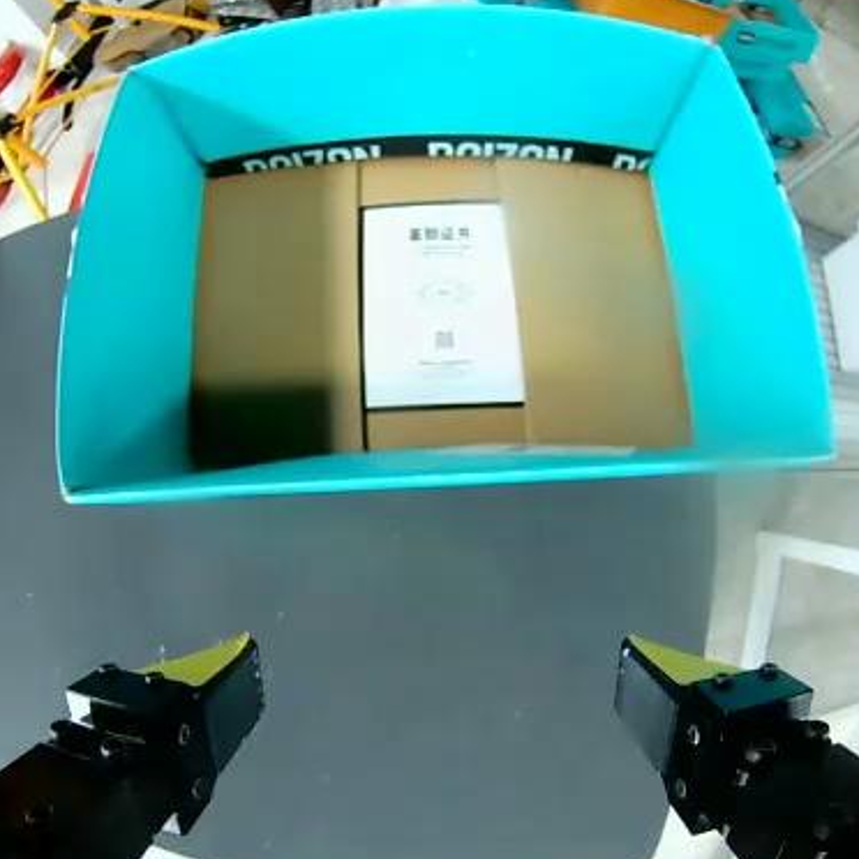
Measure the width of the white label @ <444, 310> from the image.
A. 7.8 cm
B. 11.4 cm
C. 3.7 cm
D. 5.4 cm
B
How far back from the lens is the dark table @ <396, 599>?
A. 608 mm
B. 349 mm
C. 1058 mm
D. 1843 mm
B
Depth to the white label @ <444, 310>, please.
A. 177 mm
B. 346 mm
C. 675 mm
B
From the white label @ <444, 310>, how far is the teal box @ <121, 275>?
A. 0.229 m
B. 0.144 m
A
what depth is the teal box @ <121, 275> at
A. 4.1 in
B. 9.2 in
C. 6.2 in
B
